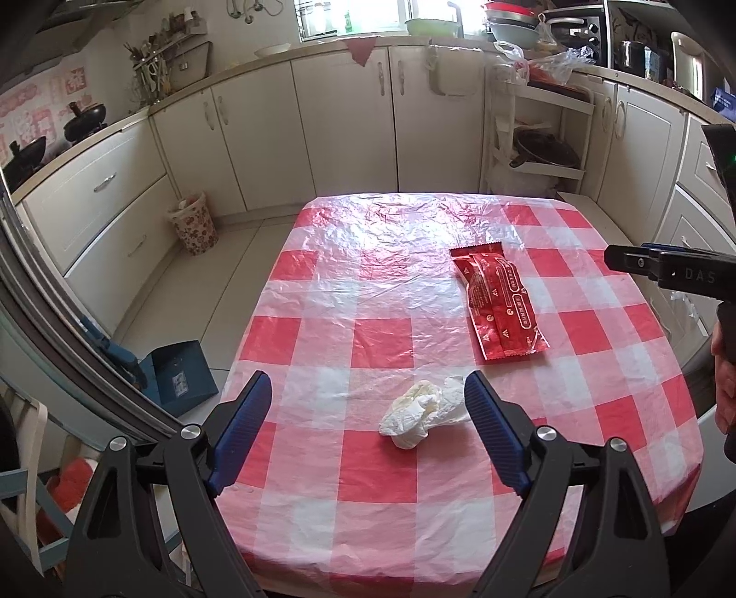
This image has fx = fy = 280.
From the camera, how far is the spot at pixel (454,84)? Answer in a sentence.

The camera is separated from the spot at pixel (454,84) by 73.3 centimeters.

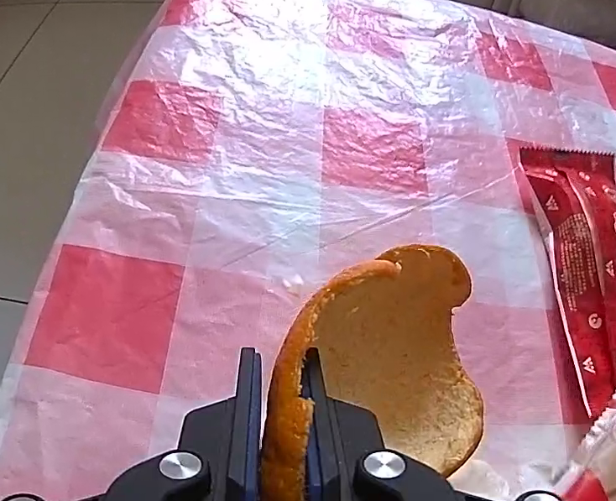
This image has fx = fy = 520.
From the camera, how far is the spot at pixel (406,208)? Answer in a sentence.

The camera is separated from the spot at pixel (406,208) by 24.6 centimeters.

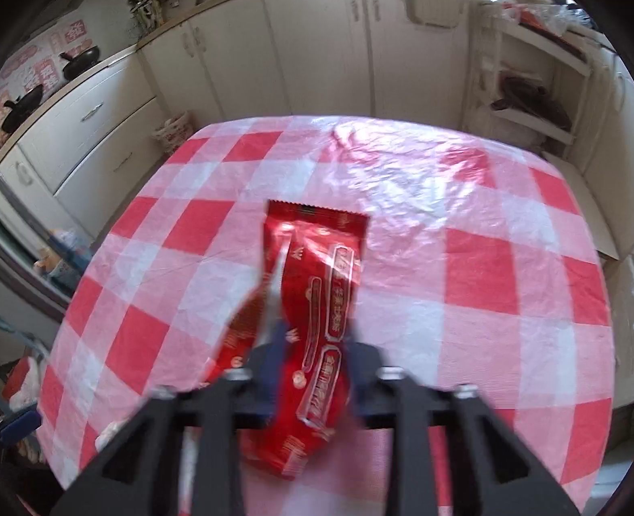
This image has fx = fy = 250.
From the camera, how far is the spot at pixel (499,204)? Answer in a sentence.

The camera is separated from the spot at pixel (499,204) by 15.9 centimeters.

